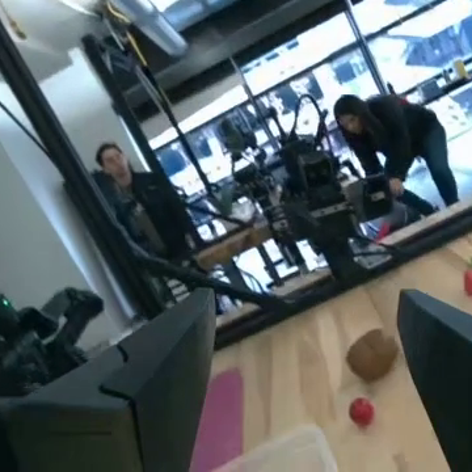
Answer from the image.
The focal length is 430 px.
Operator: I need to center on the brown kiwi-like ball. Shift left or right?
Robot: Right
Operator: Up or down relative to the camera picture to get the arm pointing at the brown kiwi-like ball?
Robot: Down
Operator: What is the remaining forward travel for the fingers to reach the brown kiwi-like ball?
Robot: Around 344 millimeters
